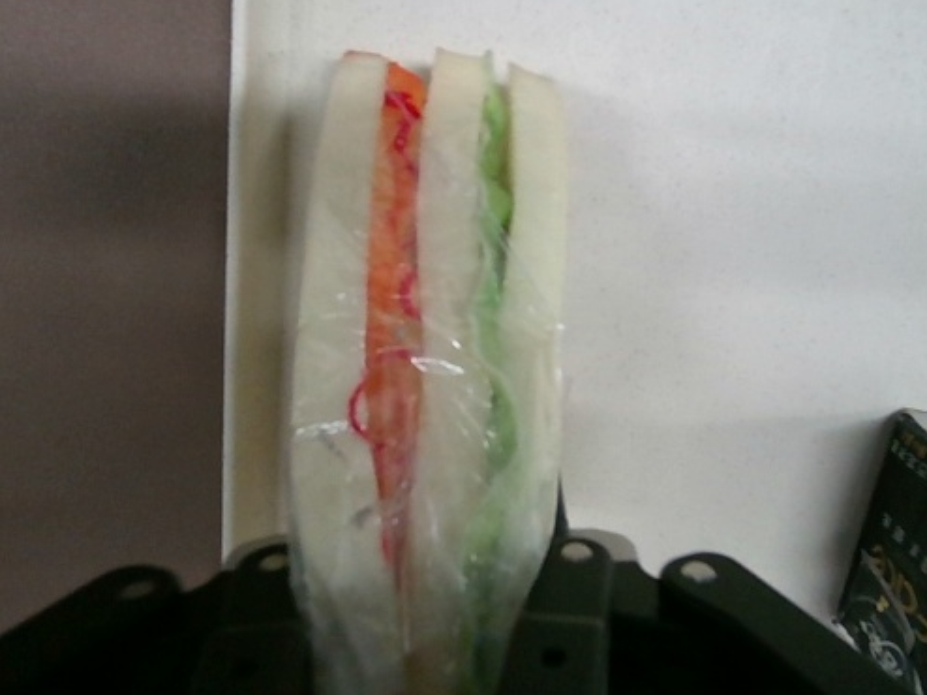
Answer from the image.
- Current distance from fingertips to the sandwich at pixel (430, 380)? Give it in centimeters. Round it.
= 5
